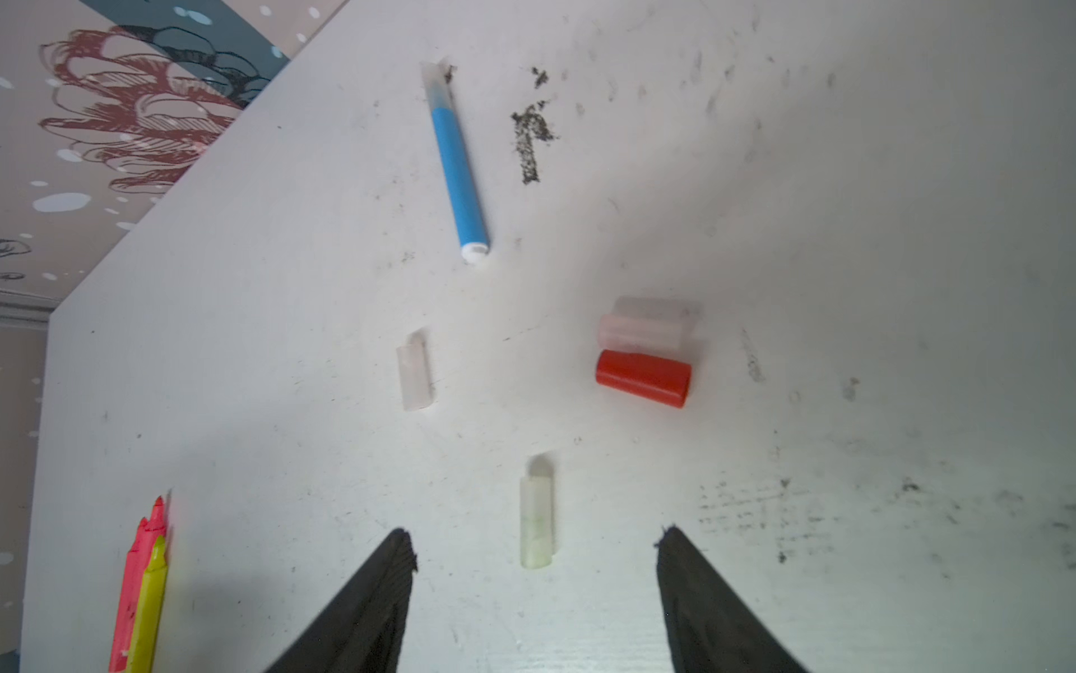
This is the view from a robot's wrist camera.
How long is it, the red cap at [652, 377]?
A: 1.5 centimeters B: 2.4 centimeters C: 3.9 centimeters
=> C
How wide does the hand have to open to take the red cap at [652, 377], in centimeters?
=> 1.7 centimeters
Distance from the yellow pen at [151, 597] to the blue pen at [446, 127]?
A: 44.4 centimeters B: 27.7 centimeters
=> A
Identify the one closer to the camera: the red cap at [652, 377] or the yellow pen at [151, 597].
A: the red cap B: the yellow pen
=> A
